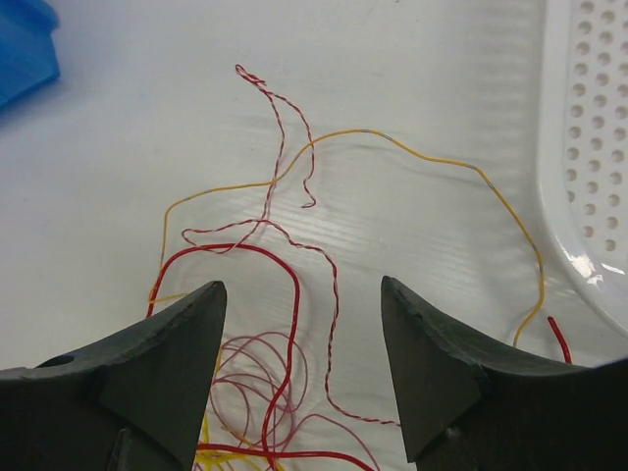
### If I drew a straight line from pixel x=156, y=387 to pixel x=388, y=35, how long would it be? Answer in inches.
9.5 in

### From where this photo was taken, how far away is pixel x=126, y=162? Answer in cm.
27.9 cm

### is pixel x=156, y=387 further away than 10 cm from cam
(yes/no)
no

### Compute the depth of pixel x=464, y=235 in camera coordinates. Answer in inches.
8.7 in

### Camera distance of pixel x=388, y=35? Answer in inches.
9.6 in

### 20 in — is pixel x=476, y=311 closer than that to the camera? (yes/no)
yes

